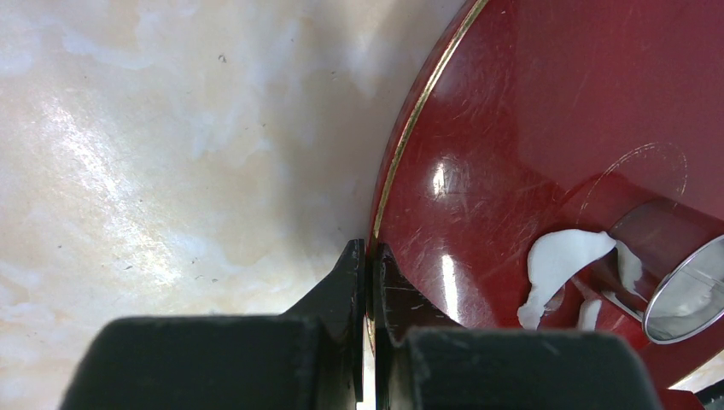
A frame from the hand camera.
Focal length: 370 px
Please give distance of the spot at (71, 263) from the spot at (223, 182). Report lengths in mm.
Roughly 57 millimeters in a straight line.
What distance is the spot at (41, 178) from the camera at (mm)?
Roughly 108 millimeters.
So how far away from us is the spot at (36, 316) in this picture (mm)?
Around 126 millimeters.
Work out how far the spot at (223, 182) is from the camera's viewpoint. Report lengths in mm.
Estimated at 125 millimeters.
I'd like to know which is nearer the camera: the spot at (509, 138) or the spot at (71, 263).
Going with the spot at (71, 263).
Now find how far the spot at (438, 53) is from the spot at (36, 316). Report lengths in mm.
165 millimeters or so.
